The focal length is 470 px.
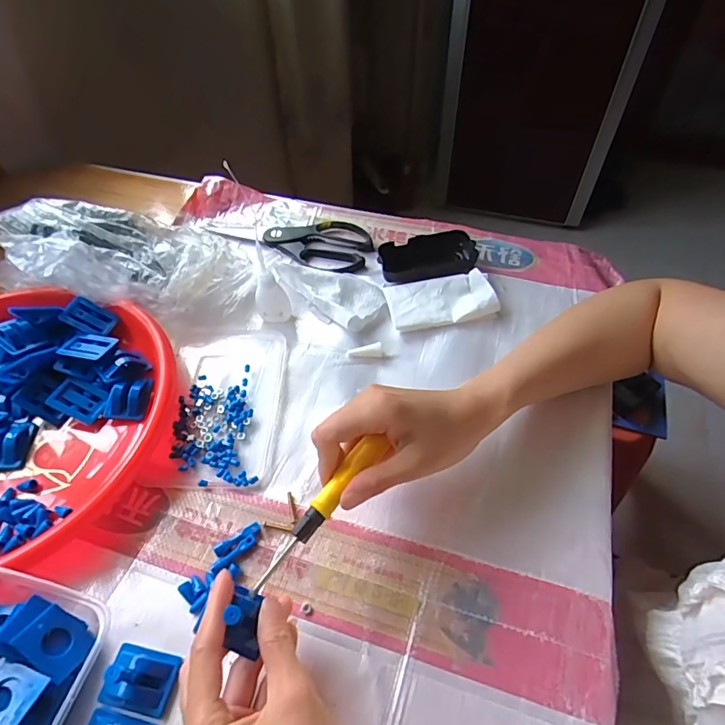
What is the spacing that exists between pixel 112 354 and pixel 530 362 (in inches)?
15.05

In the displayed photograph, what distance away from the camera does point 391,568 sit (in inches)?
13.83

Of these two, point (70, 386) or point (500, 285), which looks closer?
point (70, 386)

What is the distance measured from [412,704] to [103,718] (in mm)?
195

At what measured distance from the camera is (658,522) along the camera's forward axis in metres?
1.34

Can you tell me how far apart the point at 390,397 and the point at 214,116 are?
1.55 metres

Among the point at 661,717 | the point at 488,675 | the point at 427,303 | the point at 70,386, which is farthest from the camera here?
the point at 427,303

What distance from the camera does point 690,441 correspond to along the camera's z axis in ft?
4.34

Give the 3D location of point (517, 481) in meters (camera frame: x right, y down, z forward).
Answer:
(0.131, 0.100, 0.395)

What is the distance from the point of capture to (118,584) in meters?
0.35

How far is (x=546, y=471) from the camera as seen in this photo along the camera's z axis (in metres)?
0.40

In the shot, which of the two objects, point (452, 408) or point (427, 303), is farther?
point (427, 303)

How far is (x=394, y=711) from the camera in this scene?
297 mm

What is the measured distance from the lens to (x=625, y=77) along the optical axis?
183.6cm

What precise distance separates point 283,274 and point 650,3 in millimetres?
1896

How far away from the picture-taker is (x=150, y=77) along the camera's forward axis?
137.1 cm

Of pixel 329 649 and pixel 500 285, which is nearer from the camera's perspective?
pixel 329 649

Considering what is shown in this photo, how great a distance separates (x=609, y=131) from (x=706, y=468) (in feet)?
4.65

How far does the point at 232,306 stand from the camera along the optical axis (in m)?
0.49

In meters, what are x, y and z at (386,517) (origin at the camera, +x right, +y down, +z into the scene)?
(0.019, 0.123, 0.373)

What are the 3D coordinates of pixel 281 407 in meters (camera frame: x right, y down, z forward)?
(-0.076, 0.042, 0.441)

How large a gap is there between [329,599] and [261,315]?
292 millimetres

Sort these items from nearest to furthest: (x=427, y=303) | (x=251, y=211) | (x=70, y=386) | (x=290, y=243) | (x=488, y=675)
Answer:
(x=488, y=675) < (x=70, y=386) < (x=427, y=303) < (x=290, y=243) < (x=251, y=211)
